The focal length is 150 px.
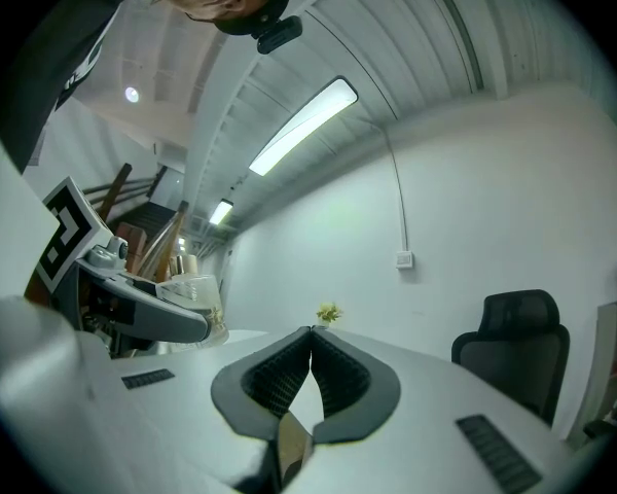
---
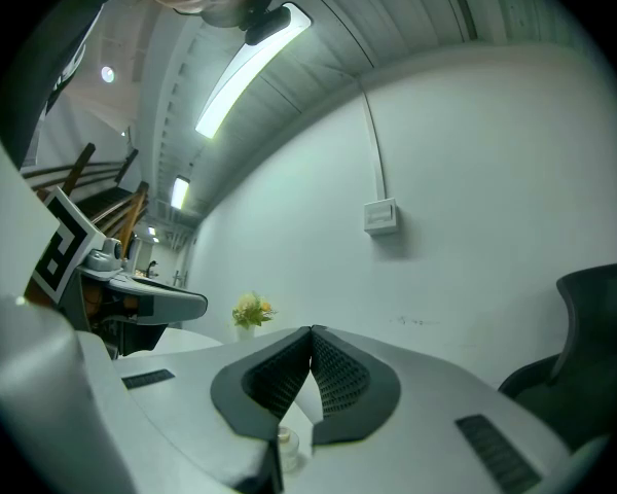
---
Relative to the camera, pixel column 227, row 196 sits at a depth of 1.86 metres.
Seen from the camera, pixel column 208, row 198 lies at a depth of 2.66 metres.
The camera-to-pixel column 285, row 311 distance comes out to 0.56 metres.
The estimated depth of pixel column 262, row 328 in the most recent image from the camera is 0.62 metres.
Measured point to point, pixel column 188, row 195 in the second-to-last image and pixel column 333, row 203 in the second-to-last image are 2.48 metres apart.
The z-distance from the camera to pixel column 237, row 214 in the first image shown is 3.13 metres.
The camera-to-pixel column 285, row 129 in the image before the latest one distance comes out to 1.00 metres.
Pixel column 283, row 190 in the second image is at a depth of 0.87 metres.
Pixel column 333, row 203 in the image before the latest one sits 1.34 metres from the camera.
